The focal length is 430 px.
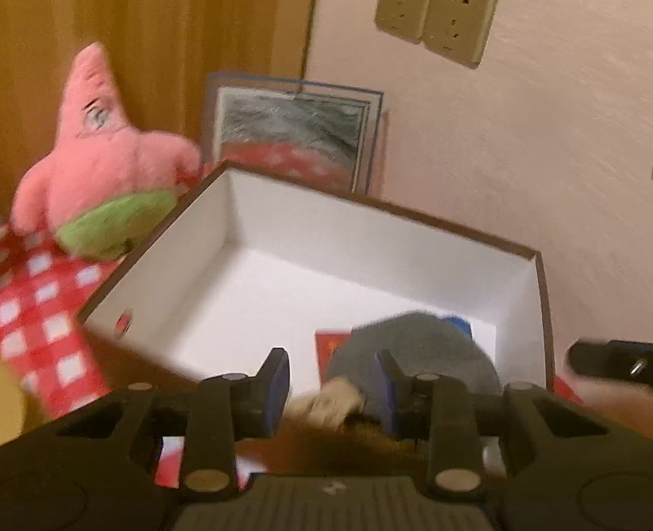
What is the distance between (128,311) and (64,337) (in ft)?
0.388

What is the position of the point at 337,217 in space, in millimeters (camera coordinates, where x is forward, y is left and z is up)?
(439, -12, 49)

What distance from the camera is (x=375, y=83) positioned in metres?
0.534

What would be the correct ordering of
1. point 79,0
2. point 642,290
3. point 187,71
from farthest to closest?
point 187,71, point 79,0, point 642,290

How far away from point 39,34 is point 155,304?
1.166 ft

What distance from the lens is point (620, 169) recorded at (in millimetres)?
311

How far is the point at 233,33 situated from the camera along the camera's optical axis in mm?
529

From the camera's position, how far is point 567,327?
40.5 cm

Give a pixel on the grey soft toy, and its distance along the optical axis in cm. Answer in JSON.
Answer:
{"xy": [420, 350], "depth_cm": 39.0}

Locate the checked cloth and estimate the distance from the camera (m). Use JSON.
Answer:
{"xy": [41, 287], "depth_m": 0.415}

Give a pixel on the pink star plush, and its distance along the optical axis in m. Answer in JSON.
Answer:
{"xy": [101, 161], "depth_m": 0.398}

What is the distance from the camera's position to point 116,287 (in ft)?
1.004

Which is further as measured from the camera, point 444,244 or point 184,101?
point 184,101

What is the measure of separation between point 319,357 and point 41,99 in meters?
0.457

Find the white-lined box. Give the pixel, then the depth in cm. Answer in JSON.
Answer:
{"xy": [402, 227], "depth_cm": 42.0}

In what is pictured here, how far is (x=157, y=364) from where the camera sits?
247mm

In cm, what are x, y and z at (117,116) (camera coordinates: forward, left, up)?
(44.3, 24.8, 17.4)

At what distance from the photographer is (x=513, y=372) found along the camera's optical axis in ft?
1.183

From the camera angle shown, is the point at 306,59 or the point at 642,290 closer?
the point at 642,290

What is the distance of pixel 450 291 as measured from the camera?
0.452 metres

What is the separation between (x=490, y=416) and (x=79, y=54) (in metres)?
0.542
